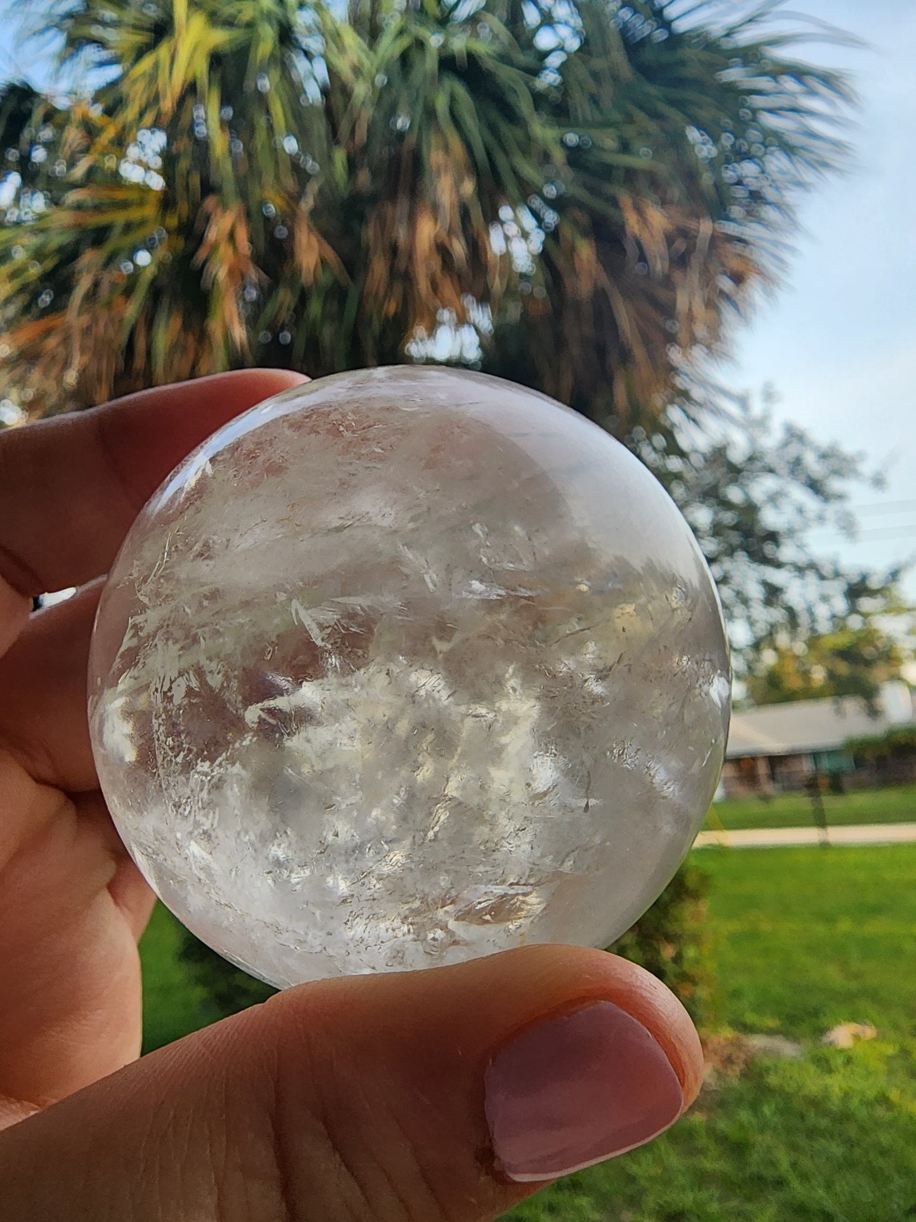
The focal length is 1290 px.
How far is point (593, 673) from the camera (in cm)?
11.9
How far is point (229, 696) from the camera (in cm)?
11.9
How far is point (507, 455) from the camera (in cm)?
12.6
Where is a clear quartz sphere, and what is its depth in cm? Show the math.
Location: (407, 681)
Endpoints: (94, 749), (719, 612)
Apparent size = sqrt((719 - 94)^2 + (749 - 612)^2) = 640 px
Physical size: about 6.0 cm
Distance from the camera = focal length * physical size / apparent size = 1290 * 6.0 / 640 = 12.1 cm
